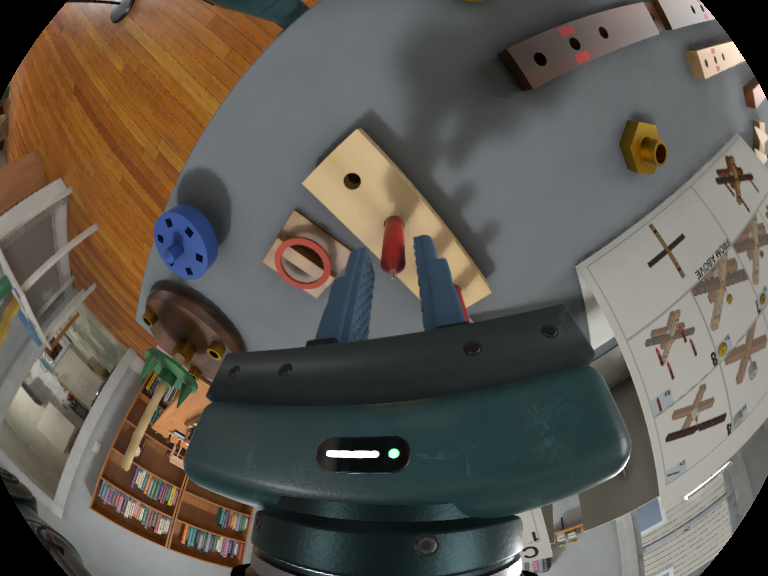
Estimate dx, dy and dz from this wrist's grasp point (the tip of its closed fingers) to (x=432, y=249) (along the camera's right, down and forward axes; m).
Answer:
(0.019, 0.000, -0.025)

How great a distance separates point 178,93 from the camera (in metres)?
0.62

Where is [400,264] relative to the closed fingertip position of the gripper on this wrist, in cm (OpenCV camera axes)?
(0.3, 0.6, -1.4)

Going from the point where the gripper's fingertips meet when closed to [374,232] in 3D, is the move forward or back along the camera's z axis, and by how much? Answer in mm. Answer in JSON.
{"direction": "forward", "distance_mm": 40}

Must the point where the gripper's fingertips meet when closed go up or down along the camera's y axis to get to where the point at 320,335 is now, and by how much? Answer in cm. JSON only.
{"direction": "down", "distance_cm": 3.7}

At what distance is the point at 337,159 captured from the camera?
15.9 centimetres

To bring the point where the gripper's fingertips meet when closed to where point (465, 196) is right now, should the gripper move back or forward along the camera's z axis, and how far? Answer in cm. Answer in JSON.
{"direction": "forward", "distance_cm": 4.0}

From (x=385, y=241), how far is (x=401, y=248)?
0.01 metres

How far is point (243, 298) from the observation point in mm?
268

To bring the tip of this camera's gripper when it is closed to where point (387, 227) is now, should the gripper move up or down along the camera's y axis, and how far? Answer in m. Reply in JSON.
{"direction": "up", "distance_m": 0.022}

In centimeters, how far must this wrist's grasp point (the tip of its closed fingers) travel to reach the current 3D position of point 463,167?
9.6

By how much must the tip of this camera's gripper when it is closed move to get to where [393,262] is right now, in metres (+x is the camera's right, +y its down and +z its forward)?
(0.000, 0.005, -0.015)

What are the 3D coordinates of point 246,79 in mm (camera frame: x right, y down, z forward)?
(-108, -163, 134)

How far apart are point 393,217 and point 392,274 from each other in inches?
2.58

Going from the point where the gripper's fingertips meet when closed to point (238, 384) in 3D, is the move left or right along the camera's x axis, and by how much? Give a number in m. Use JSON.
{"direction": "left", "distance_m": 0.049}

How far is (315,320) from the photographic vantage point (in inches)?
11.05

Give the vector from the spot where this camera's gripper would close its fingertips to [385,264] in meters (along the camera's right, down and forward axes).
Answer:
(-0.005, 0.006, -0.013)

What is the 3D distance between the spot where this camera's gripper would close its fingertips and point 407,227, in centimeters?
4.6

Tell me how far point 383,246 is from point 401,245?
0.035ft

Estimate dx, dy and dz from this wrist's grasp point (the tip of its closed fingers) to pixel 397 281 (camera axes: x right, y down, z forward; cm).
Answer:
(0.7, 1.3, 9.3)
